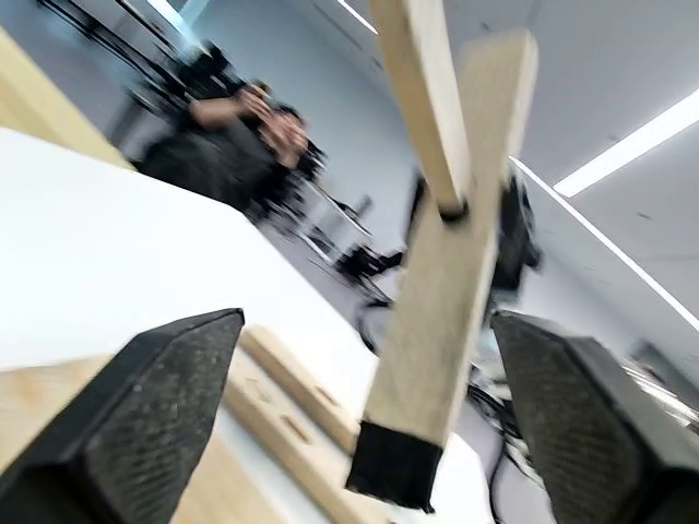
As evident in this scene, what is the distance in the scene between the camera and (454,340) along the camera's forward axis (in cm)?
13.3

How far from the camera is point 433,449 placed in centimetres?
12.3

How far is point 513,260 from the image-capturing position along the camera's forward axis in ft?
0.612

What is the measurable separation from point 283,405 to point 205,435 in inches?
10.38

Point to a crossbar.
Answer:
(421, 98)

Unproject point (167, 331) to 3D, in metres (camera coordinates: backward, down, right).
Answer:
(-0.065, 0.009, -0.038)

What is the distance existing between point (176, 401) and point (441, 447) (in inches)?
3.79

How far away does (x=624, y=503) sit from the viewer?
4.9 centimetres

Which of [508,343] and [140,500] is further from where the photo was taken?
[508,343]

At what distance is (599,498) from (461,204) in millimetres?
116

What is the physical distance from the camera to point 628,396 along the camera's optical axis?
0.174ft

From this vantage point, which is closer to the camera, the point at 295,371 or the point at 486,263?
the point at 486,263

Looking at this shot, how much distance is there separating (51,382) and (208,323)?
160 millimetres

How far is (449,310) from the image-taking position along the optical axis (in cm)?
13.7

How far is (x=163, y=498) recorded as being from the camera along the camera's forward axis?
0.061m

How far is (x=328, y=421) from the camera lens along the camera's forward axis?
34.5 centimetres

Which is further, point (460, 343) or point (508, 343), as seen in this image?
point (460, 343)

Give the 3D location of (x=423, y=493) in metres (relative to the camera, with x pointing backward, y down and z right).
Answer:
(-0.120, 0.075, 0.023)
